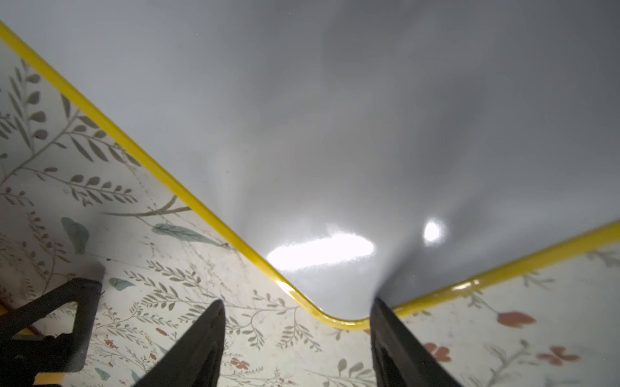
The whiteboard seen at (302, 117) lies roughly 7.7 centimeters from the fingertips.
